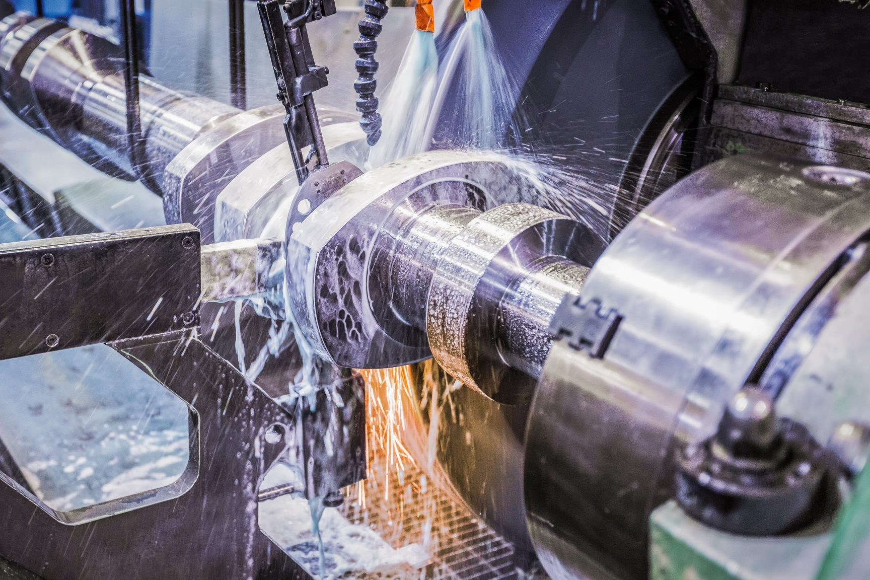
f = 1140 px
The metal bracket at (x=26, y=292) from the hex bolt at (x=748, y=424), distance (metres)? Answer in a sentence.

Measured in 3D, the distance from the metal bracket at (x=26, y=292) to the hex bolt at (x=748, y=424) is 0.69 meters.

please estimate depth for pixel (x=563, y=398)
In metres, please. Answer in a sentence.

Pixel (x=563, y=398) has a depth from the camera of 0.87 meters.

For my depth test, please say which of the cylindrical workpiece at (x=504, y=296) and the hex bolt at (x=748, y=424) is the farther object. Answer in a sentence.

Measured from the camera, the farther of the cylindrical workpiece at (x=504, y=296) and the hex bolt at (x=748, y=424) is the cylindrical workpiece.

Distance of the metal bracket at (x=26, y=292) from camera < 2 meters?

Yes.

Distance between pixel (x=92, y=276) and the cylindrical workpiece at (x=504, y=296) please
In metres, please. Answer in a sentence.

The Euclidean distance from pixel (x=92, y=276) to the cylindrical workpiece at (x=504, y=296) measures 0.40 meters.

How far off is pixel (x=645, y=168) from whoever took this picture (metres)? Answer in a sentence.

The distance from the camera to pixel (x=645, y=168) is 1.60 meters.

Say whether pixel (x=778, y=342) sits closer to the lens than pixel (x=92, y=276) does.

Yes.

